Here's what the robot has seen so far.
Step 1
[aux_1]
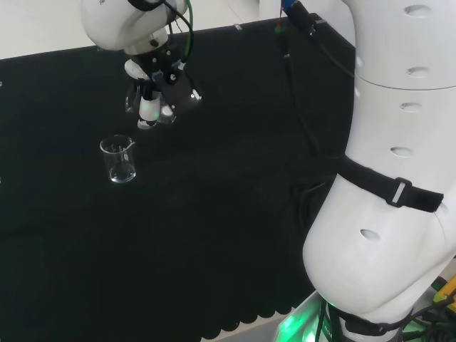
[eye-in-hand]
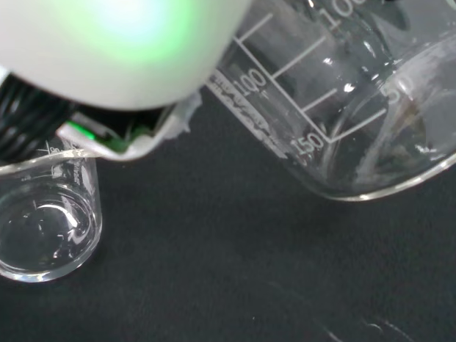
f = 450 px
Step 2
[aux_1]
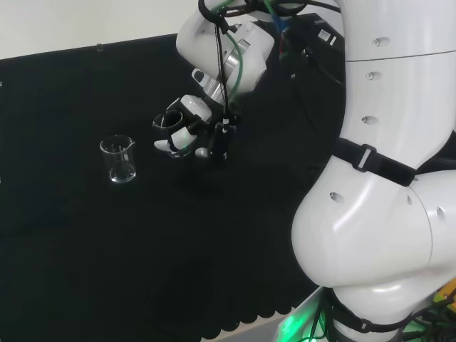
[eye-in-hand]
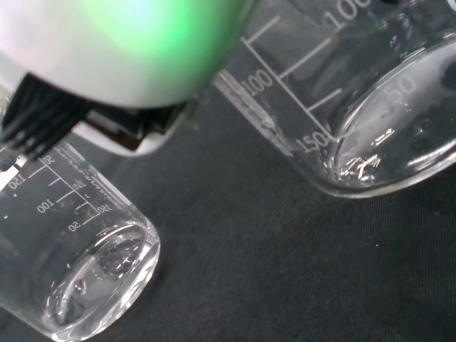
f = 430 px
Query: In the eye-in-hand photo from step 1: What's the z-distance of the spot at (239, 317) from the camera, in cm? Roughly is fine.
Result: It's roughly 24 cm from the lens.
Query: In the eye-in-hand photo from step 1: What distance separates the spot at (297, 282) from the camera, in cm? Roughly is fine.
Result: 26 cm, roughly.
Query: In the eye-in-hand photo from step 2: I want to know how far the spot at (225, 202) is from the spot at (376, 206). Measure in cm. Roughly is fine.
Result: About 7 cm apart.
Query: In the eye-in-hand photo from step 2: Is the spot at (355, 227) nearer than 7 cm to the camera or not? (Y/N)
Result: N
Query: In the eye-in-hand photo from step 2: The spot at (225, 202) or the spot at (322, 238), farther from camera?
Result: The spot at (225, 202) is further.
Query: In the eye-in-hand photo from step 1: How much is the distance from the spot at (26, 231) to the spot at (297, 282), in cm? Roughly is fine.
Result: I'd say 15 cm.
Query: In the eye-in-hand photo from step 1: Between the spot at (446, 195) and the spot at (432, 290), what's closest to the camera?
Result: That would be the spot at (432, 290).
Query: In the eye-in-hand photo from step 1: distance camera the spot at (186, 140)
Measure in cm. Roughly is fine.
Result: Looks like 31 cm.
